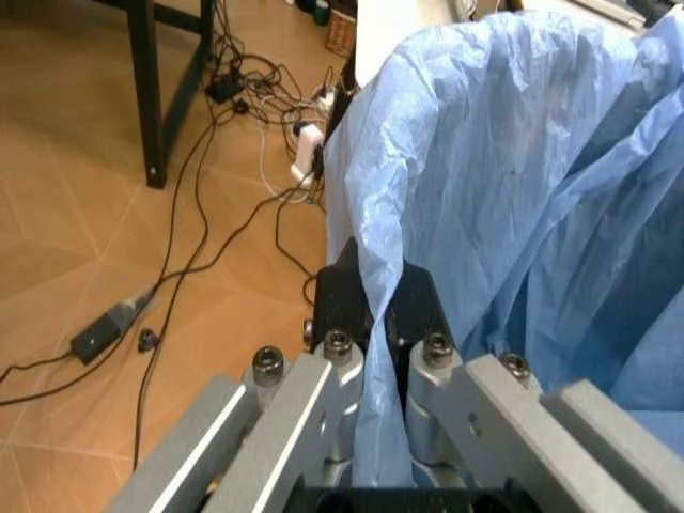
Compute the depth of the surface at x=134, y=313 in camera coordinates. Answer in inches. 35.8 inches
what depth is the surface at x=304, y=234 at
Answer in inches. 48.8 inches
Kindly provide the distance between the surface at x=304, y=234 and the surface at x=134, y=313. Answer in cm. 56.0 centimetres
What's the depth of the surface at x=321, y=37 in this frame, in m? 2.093 metres
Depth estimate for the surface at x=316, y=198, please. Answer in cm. 134.8 centimetres
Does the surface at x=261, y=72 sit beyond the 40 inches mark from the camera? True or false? True
